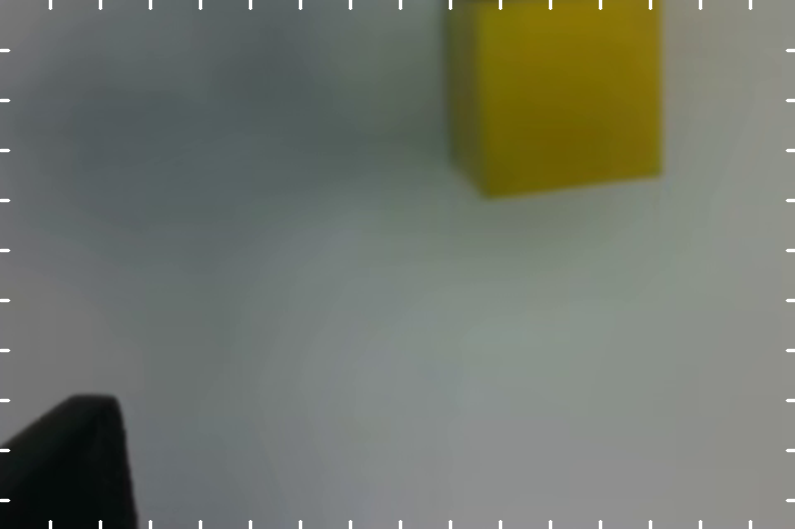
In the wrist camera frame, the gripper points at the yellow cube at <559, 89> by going up.
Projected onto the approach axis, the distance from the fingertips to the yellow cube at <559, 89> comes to three inches.
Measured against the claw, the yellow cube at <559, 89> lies right.
